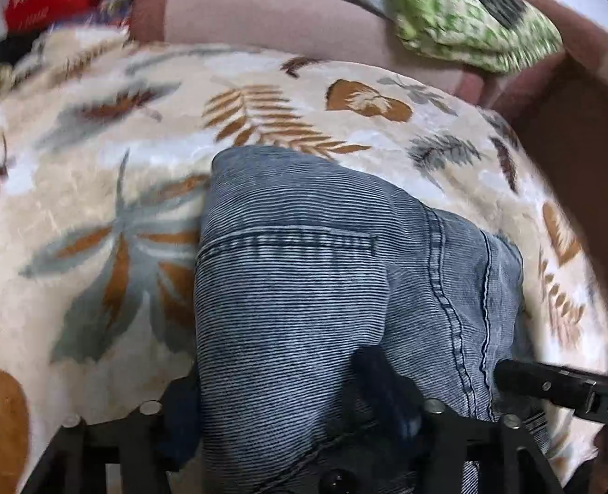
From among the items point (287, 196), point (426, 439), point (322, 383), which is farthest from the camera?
point (287, 196)

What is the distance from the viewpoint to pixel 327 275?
104mm

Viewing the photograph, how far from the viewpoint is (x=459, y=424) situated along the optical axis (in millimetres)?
60

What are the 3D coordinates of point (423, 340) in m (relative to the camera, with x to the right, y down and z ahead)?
(0.051, 0.038, 0.107)

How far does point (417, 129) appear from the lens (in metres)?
0.325

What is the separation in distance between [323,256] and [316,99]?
0.852ft

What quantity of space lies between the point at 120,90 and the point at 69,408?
318mm

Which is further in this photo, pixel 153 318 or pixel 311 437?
pixel 153 318

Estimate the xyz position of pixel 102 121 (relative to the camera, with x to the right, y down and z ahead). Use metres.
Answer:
(-0.187, -0.126, 0.199)

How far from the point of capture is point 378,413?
73 millimetres

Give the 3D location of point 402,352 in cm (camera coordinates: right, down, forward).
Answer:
(4.0, 4.2, 10.3)

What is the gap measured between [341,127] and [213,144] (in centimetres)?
13.2

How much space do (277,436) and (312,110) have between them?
0.293 metres

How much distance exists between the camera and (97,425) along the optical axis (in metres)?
0.055

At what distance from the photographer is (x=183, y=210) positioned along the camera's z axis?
0.544ft

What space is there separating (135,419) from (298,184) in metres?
0.109

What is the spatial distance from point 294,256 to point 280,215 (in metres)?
0.018

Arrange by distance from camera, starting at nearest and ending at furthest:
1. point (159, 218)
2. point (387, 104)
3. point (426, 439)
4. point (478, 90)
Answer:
point (426, 439), point (159, 218), point (387, 104), point (478, 90)

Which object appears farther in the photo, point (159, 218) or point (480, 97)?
point (480, 97)

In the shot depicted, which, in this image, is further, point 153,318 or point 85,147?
point 85,147

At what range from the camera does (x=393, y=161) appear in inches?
9.69

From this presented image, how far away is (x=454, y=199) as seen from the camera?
0.820ft

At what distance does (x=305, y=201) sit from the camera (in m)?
0.117
